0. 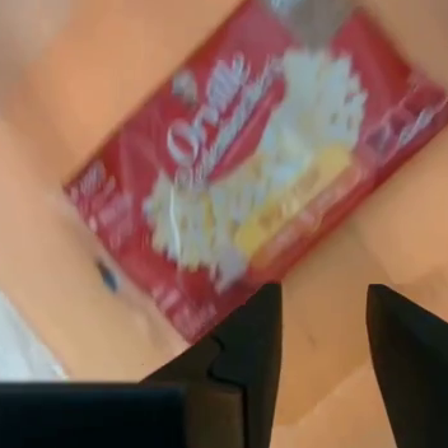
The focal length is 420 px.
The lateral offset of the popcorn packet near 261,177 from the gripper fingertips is 2.2 cm to the left.
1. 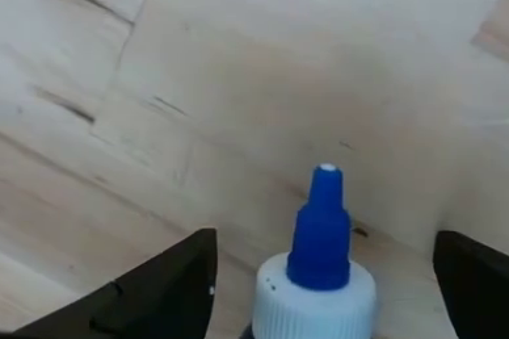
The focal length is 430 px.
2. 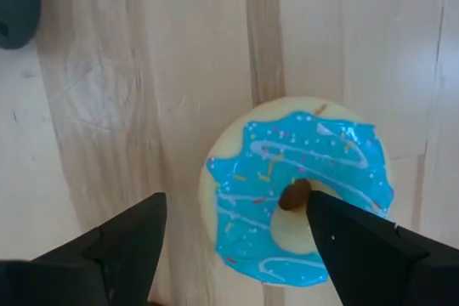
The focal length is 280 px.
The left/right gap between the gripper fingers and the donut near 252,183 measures 0.4 cm to the right.
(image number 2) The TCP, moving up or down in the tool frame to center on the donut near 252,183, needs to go 1.0 cm up.
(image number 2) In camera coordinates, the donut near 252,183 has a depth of 10.3 cm.
